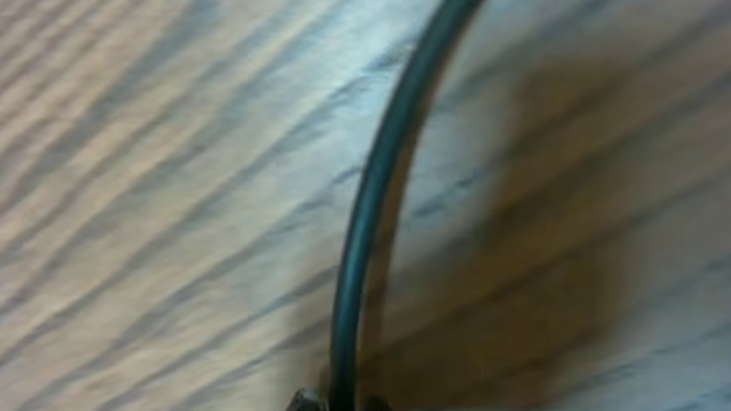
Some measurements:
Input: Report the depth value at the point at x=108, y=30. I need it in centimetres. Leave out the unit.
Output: 10.2
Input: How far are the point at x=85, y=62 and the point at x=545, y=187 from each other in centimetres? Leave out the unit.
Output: 8.5
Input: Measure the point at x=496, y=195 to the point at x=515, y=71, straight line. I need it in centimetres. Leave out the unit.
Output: 2.0
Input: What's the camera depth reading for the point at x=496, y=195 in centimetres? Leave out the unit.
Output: 9.2
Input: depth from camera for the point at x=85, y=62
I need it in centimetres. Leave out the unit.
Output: 10.4
